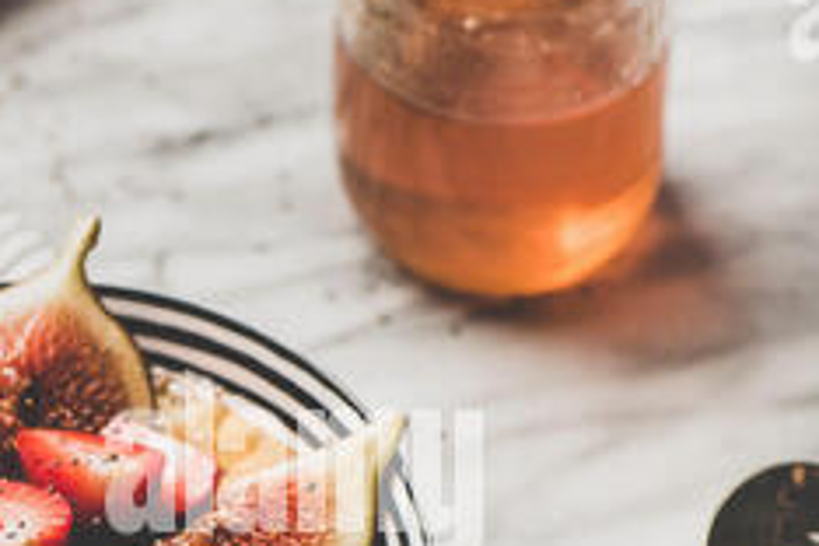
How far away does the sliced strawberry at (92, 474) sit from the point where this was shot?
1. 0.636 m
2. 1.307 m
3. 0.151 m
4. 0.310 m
1
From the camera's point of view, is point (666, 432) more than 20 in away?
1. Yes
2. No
1
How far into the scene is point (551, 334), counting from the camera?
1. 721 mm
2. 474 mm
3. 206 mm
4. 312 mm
1
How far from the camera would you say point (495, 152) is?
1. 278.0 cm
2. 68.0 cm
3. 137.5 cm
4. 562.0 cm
2
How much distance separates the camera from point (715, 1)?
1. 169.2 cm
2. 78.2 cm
2
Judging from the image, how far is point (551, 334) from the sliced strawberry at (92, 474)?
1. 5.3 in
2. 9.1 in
1
